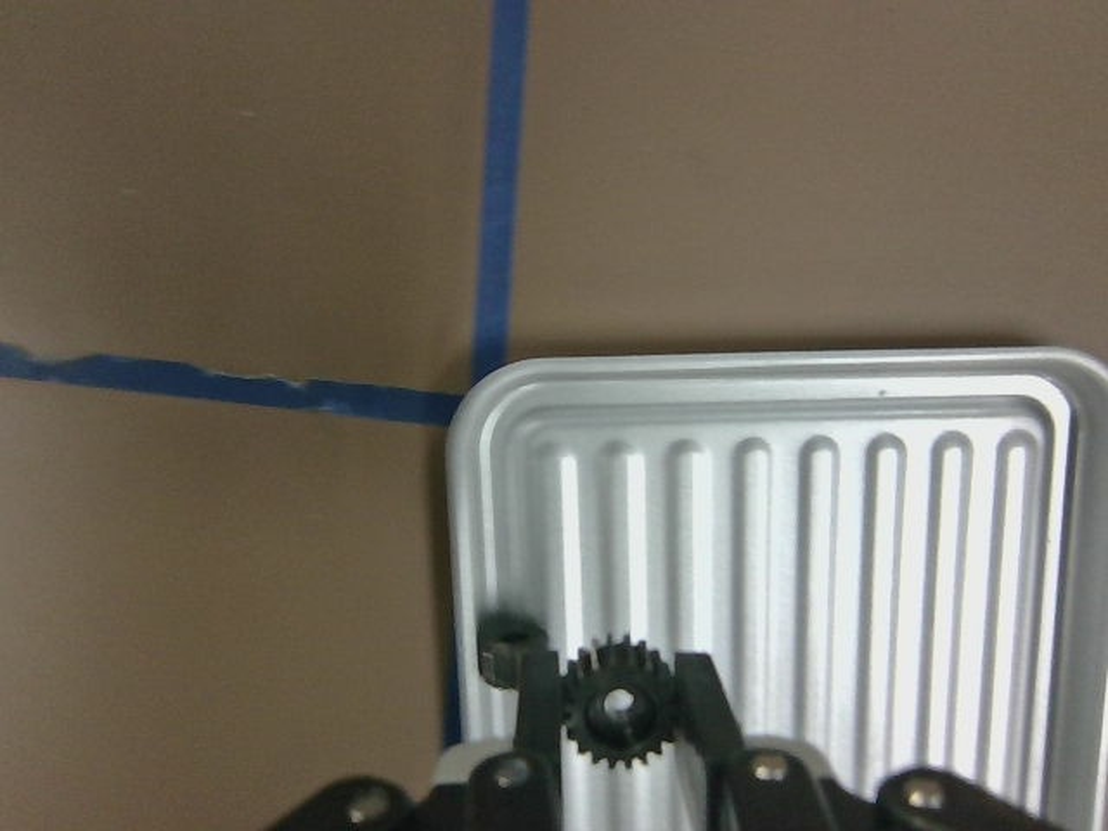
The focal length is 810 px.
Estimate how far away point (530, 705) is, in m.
0.14
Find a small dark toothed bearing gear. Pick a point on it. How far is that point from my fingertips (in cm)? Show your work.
Where the fingertips would meet: pixel (616, 705), depth ~ 16.0 cm
Small dark toothed bearing gear: pixel (620, 710), depth ~ 14.7 cm
Ahead = object depth - fingertip depth = 14.7 - 16.0 = -1.3 cm
Right of the fingertips ~ 0.0 cm
Down from the fingertips ~ -0.4 cm
Total distance = sqrt(ahead**2 + right**2 + down**2) = sqrt((-1.3)**2 + 0.0**2 + (-0.4)**2) = 1.4 cm
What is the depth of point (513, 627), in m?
0.24
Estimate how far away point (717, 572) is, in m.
0.24
